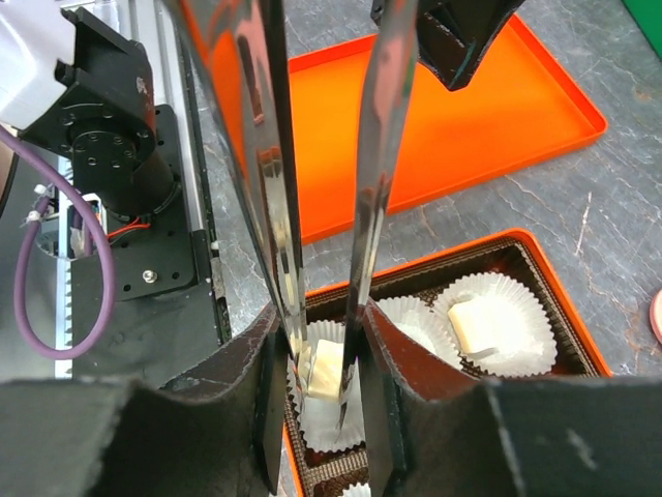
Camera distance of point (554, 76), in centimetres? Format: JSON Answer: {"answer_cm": 41.0}
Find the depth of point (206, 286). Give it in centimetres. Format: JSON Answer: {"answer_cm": 33.4}
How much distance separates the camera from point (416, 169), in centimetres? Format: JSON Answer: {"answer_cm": 37.4}
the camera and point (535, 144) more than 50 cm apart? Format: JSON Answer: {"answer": false}
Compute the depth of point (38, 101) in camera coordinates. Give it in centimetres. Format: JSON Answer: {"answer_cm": 22.4}
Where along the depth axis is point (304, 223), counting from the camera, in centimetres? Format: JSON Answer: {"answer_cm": 35.7}
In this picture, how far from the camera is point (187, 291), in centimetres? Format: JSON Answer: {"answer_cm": 33.2}
